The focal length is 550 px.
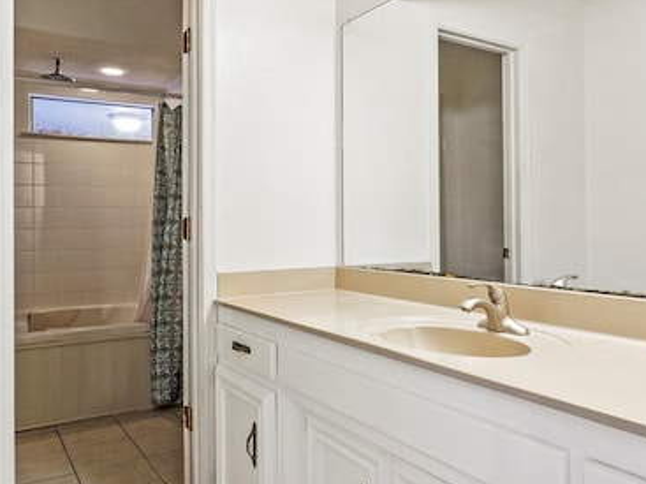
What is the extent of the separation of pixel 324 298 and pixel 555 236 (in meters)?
0.85

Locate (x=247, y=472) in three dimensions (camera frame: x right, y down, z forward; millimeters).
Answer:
(-241, 737, 1787)

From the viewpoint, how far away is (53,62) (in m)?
3.68

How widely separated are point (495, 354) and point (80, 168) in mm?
3587

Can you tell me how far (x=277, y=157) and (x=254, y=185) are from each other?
0.15 m

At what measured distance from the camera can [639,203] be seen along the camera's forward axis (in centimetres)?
133

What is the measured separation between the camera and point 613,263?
4.56 feet

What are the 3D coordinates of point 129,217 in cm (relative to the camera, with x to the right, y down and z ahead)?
(-150, -19, 430)

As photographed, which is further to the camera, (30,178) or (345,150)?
(30,178)

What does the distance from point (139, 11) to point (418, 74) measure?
172cm

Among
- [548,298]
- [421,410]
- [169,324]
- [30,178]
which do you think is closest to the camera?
[421,410]

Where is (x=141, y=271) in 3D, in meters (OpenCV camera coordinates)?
(-1.41, 0.23, 4.33)

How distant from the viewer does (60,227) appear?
4.06 meters

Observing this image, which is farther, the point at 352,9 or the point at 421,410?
the point at 352,9

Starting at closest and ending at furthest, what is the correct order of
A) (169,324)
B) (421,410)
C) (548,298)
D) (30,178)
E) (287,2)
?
(421,410) → (548,298) → (287,2) → (169,324) → (30,178)

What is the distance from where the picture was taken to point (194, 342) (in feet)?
6.88

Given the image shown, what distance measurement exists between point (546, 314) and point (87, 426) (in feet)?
8.39

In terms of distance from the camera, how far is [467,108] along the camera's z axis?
1.85 meters

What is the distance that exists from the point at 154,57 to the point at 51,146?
3.54ft

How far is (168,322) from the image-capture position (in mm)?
3275

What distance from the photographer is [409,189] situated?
6.83 feet

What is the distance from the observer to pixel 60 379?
3.08 meters
